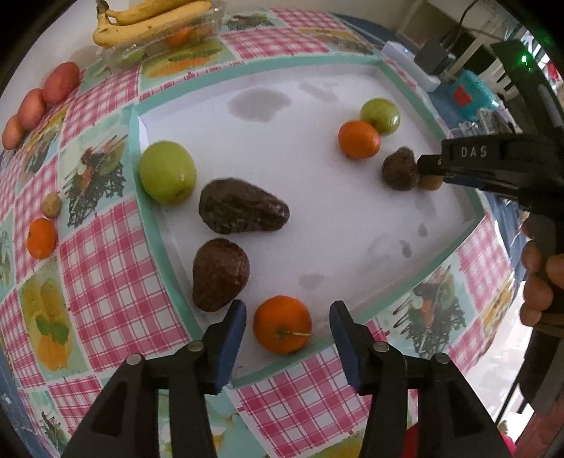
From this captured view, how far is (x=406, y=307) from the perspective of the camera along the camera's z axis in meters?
0.16

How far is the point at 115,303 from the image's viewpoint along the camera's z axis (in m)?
0.13

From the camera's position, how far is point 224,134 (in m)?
0.16

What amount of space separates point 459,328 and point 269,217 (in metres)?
0.22

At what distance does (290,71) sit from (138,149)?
0.17m

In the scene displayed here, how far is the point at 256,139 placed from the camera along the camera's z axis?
162 millimetres

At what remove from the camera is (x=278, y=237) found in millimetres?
152

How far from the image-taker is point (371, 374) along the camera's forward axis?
6.3cm

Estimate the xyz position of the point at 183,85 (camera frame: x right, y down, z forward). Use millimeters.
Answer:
(-90, -143, 135)

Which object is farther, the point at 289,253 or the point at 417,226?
the point at 417,226

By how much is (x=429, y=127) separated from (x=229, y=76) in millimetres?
225

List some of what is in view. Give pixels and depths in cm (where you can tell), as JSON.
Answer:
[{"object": "white tray", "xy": [317, 197], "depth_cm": 16.1}, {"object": "green apple", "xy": [167, 173], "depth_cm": 11.4}, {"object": "orange", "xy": [282, 329], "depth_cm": 11.4}, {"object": "small brown fruit", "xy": [50, 205]}]

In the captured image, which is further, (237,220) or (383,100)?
(383,100)

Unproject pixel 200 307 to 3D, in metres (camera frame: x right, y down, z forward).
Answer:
(-0.052, 0.036, 0.122)

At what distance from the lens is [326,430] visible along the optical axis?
4.98 inches

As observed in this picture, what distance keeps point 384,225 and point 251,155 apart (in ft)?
0.41

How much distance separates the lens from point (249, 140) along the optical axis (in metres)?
0.16

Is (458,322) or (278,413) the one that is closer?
(278,413)
